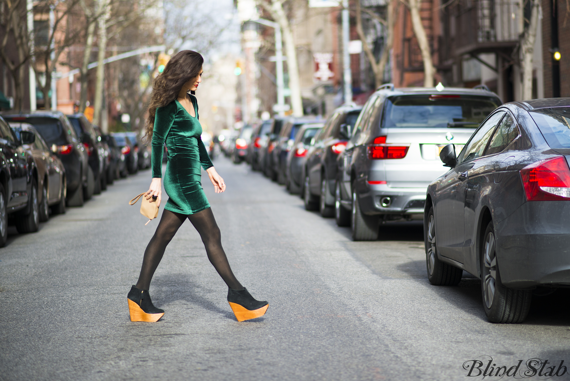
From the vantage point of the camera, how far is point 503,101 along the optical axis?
25.0 metres

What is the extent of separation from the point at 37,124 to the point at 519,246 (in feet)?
39.8

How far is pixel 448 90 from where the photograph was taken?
10023 millimetres

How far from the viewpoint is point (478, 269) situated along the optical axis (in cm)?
602

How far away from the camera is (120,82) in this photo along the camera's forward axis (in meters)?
61.9

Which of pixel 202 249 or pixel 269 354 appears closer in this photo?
pixel 269 354

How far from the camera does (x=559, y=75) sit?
18.5 m

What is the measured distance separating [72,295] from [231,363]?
8.96 ft

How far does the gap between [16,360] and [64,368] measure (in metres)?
0.39

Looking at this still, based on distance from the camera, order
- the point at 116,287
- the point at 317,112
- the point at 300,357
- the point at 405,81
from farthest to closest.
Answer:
the point at 317,112 → the point at 405,81 → the point at 116,287 → the point at 300,357

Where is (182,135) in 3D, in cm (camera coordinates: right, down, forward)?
(-72, -39, 583)

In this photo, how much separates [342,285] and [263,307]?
1.72 m

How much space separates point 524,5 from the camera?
15.6 metres

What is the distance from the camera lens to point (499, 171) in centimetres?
555

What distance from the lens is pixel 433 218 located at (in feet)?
24.2

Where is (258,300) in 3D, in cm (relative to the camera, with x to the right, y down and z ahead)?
(-20, 83, 630)

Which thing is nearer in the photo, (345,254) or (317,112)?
(345,254)

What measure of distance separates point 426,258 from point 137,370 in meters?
3.65

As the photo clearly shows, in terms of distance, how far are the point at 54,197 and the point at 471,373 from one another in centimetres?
1072

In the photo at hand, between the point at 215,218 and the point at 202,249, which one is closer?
the point at 202,249

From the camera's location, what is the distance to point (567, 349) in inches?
198

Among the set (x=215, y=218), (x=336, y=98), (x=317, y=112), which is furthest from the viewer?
(x=317, y=112)

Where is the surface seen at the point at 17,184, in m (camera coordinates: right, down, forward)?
(-3.56, -0.08, 11.04)
